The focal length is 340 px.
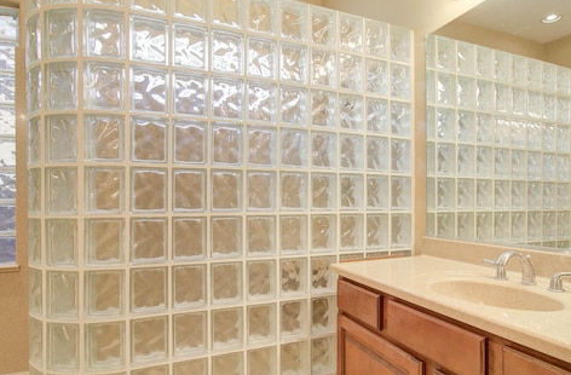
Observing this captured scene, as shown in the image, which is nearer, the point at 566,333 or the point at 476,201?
the point at 566,333

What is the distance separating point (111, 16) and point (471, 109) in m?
1.58

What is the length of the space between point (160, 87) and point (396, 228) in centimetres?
128

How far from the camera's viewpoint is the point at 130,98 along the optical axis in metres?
1.36

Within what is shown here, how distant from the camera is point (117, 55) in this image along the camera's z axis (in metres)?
1.37

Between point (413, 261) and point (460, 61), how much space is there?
100 centimetres

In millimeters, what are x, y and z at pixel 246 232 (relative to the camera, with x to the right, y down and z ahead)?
(-165, 199, 1489)

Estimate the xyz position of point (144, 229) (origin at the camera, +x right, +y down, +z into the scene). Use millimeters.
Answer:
(-540, 166, 1365)

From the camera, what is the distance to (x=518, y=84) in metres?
1.44

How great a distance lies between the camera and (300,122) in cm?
161

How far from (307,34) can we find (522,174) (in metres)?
1.16

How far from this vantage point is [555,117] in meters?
1.29

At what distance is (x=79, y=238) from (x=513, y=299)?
1545 mm

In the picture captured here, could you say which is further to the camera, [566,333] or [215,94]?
[215,94]

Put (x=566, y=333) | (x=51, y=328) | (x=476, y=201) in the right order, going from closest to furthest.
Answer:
(x=566, y=333)
(x=51, y=328)
(x=476, y=201)

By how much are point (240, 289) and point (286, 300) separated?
0.22 metres

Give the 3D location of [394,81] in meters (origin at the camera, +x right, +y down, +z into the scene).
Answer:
(0.58, -0.55, 1.80)

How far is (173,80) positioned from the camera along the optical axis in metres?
1.43

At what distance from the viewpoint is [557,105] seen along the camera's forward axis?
1.28 m

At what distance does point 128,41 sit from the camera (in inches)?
53.9

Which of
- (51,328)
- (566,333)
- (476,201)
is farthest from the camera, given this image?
(476,201)

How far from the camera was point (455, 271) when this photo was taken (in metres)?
1.36
